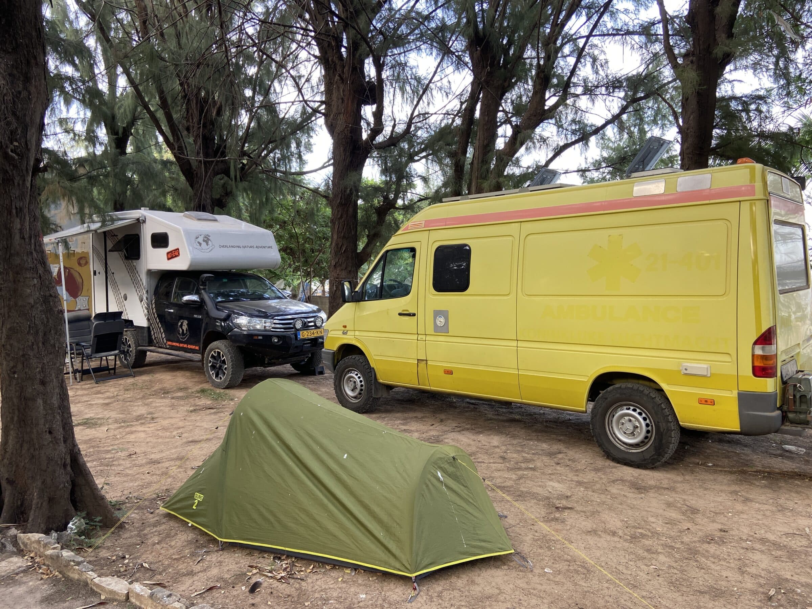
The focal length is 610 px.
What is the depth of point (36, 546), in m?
3.873
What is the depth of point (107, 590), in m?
3.414
